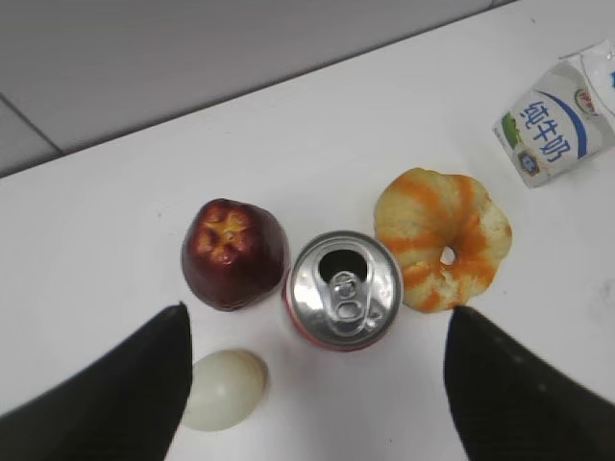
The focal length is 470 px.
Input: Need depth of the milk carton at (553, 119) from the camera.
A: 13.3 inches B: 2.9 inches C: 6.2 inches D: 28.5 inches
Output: A: 13.3 inches
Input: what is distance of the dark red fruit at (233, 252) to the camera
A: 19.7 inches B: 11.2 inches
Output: B: 11.2 inches
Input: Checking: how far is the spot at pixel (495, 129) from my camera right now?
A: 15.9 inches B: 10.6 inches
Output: A: 15.9 inches
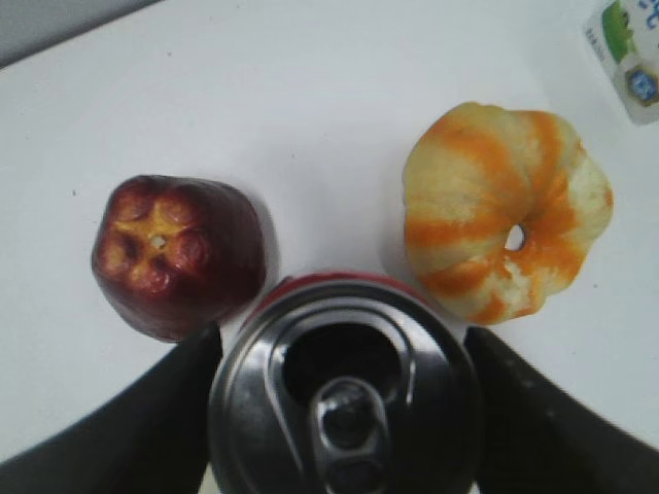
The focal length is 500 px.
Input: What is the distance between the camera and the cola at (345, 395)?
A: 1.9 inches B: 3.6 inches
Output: B: 3.6 inches
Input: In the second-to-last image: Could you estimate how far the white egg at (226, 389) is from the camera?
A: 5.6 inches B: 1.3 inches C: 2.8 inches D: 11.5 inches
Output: D: 11.5 inches
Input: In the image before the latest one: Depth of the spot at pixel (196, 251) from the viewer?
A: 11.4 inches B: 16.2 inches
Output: A: 11.4 inches
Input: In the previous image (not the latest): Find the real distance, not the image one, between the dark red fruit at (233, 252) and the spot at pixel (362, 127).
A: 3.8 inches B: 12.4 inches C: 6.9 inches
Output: C: 6.9 inches
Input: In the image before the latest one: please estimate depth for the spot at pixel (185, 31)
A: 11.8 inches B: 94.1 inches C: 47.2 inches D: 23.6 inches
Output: A: 11.8 inches
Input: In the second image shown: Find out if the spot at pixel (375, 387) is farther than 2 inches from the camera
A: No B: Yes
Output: B: Yes
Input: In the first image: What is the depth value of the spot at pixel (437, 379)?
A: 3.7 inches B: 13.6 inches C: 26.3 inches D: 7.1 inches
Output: B: 13.6 inches
